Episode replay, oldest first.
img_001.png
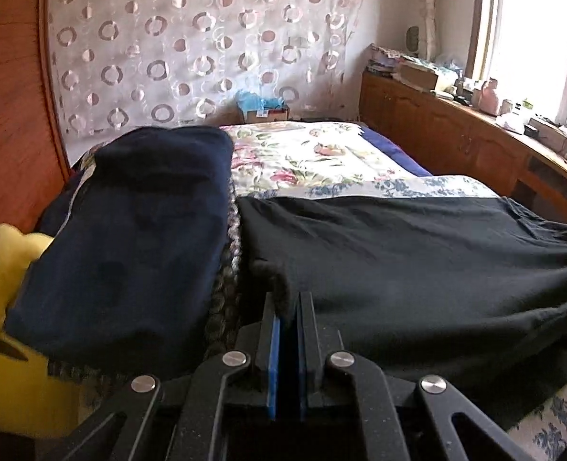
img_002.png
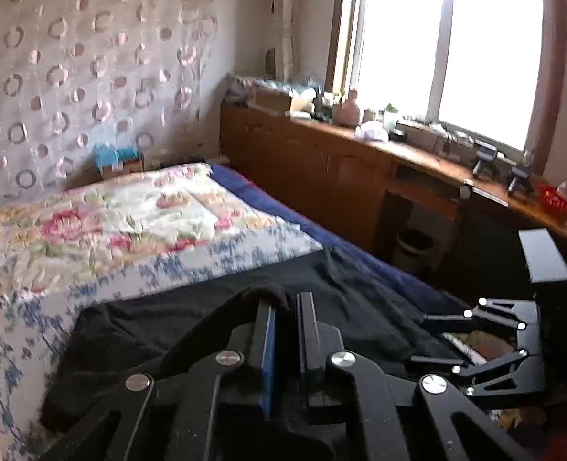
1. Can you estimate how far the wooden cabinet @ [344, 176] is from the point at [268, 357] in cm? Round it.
156 centimeters
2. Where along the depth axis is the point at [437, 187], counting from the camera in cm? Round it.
123 centimeters
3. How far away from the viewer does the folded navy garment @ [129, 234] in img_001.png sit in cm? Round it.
23 centimeters
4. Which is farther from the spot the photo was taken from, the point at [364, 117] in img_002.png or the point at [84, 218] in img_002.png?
The point at [364, 117] in img_002.png
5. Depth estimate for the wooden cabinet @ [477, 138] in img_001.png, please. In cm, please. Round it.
133 centimeters
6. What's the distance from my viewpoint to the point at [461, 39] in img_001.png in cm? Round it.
152 centimeters
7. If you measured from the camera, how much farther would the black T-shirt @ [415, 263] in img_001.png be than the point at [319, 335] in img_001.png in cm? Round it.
16 centimeters
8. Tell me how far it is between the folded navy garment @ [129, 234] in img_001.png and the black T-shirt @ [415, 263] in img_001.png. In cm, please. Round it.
25 centimeters
